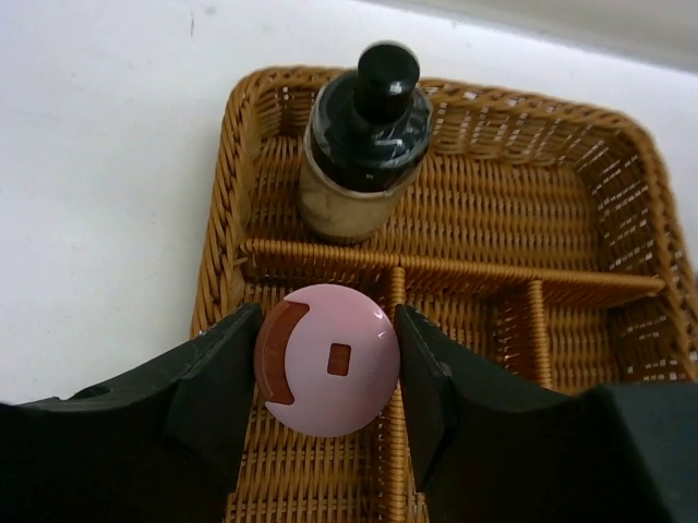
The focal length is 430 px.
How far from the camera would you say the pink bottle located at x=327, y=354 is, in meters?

0.13 m

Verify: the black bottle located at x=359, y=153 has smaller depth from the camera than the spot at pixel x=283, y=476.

Yes

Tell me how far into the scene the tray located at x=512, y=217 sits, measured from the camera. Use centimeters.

32 cm

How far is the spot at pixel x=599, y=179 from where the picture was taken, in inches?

13 in

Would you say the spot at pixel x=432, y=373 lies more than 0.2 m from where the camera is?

No

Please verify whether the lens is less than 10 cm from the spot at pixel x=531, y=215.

No

